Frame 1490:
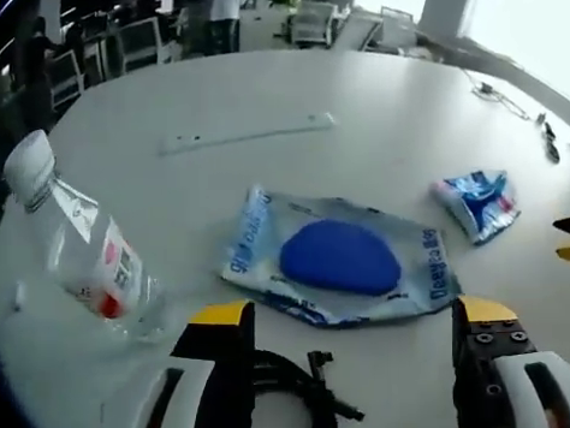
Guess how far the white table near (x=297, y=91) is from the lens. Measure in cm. ~51.3 centimetres
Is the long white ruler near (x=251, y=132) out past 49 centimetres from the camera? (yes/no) No
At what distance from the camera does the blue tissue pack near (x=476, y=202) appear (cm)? ~25.3 centimetres
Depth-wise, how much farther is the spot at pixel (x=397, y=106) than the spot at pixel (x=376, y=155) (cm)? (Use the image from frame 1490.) ~13.4 centimetres
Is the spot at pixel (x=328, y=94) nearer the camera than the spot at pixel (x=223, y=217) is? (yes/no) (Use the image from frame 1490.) No
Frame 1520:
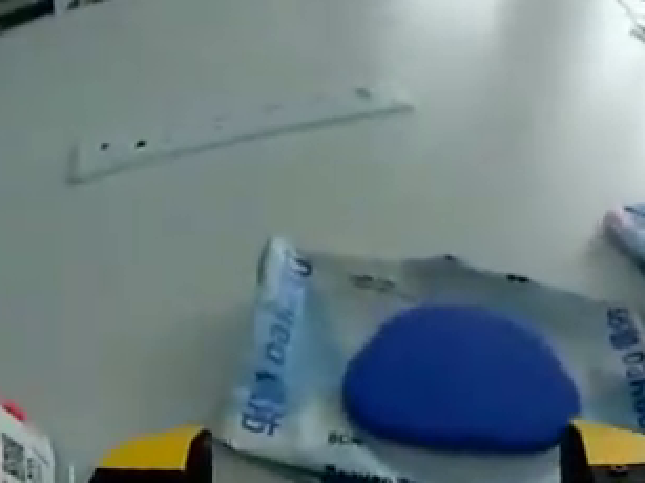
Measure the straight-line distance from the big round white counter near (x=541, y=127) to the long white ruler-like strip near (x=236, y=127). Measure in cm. ~27.2 centimetres
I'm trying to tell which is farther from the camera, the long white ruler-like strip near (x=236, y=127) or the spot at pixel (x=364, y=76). The spot at pixel (x=364, y=76)
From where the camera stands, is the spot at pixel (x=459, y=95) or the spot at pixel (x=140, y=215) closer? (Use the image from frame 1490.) The spot at pixel (x=140, y=215)
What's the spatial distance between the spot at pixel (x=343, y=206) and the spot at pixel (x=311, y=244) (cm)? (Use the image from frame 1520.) ~3.9 centimetres
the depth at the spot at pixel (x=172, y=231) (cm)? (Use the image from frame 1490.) ~26.4 centimetres
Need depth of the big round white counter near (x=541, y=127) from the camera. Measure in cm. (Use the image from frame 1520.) ~36.7 centimetres
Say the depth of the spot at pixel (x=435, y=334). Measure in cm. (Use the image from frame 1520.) ~20.3 centimetres
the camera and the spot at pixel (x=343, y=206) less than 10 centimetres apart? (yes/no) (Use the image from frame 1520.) No
